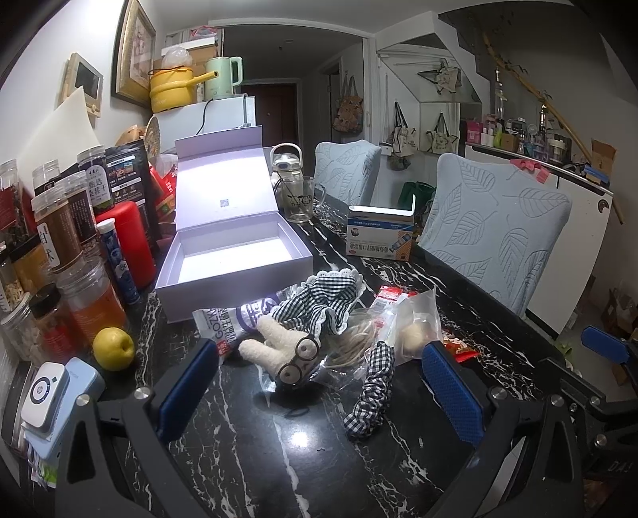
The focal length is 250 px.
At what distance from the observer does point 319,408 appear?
0.647ft

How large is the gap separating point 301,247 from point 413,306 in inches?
7.81

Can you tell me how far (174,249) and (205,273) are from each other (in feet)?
0.27

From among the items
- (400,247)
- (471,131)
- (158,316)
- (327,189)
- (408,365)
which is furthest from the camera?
(471,131)

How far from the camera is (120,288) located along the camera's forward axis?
302mm

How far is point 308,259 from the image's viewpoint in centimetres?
33.0

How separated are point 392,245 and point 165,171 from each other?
66.0cm

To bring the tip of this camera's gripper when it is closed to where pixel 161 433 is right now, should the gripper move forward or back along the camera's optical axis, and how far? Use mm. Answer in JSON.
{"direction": "back", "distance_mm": 80}

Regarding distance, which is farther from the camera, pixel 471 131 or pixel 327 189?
pixel 471 131

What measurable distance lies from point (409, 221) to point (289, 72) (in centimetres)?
382.0

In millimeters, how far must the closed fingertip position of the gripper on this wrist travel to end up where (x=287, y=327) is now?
93

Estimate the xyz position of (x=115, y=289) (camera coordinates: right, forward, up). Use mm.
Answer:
(-325, 292, -32)

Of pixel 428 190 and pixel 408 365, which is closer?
pixel 408 365

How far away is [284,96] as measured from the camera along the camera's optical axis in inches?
128.95

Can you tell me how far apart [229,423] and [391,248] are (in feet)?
1.21

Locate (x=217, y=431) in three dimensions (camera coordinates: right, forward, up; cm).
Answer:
(-9.0, 17.0, -14.6)

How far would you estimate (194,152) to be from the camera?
509 mm

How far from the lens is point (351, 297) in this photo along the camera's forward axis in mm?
252

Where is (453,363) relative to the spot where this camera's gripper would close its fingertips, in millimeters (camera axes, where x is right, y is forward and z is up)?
(56, -46, -4)

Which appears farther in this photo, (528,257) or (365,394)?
(528,257)

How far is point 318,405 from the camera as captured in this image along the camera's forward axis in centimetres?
20.1

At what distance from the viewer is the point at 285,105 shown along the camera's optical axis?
3.36 metres

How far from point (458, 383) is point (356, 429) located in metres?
0.12

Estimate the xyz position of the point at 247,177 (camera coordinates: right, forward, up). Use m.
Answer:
(-0.161, 0.519, 0.210)

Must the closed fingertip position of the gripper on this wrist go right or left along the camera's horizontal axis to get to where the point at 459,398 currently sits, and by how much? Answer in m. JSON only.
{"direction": "right", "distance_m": 0.051}

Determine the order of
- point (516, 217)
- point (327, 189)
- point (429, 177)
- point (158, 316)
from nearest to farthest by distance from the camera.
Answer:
point (158, 316) → point (516, 217) → point (327, 189) → point (429, 177)

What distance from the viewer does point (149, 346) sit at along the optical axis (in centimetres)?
25.3
